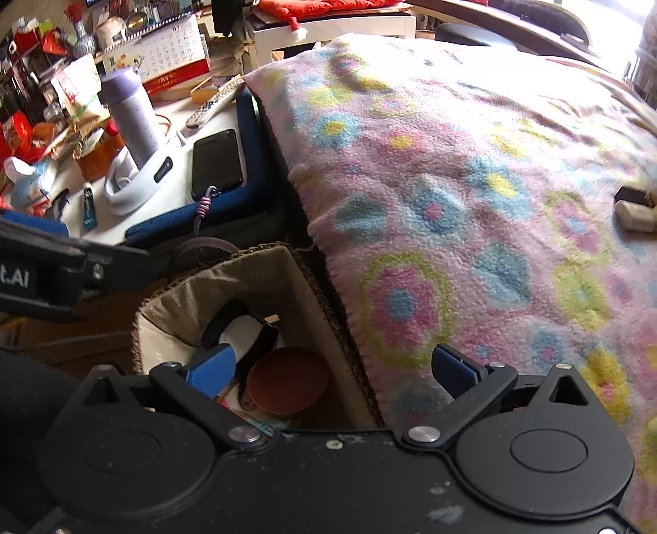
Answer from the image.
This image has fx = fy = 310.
Prompt: I need the actual distance from the spot at column 558, row 351 to the spot at column 380, row 233, not the on-screen one. Roughly is fine.
Response: Best guess: 153mm.

Prompt: Are the camera and the spot at column 339, row 9 separated by more than 290mm?
Response: Yes

Prompt: When you look at this photo, can you tell me which of the two, the spot at column 504, row 259 or the spot at column 380, row 233, is positioned farther away from the camera that took it?
Response: It's the spot at column 380, row 233.

